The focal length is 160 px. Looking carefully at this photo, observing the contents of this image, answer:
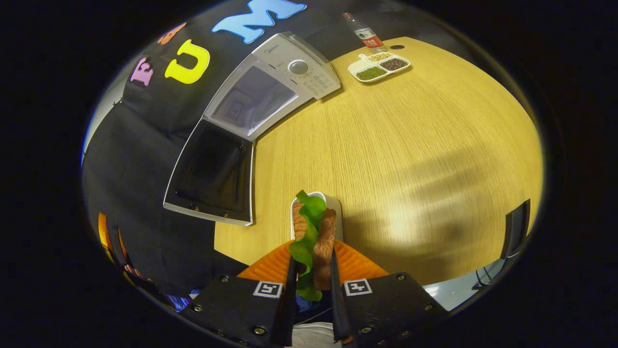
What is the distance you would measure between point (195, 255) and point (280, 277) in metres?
1.006

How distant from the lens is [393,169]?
18.6 cm

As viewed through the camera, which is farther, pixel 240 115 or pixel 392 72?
pixel 240 115

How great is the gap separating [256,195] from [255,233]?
112mm

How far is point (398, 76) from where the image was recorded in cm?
21.9

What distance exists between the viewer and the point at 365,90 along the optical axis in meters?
0.268

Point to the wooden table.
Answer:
[410,145]

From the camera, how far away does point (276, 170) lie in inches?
14.25

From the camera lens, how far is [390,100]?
220 mm

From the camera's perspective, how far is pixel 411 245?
0.449ft

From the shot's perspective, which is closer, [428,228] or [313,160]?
[428,228]

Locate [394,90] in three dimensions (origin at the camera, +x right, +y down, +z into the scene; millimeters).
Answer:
(159, -187, 219)

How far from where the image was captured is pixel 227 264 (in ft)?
2.436

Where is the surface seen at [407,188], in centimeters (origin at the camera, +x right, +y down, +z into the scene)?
(12.1, 1.6, 16.5)

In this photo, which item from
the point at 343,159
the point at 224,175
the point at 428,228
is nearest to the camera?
the point at 428,228

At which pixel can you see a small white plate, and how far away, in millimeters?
(333, 203), 203 millimeters

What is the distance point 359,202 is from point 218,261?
1029 mm

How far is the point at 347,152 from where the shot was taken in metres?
0.247

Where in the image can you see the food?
(314, 239)

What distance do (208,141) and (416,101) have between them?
0.493m
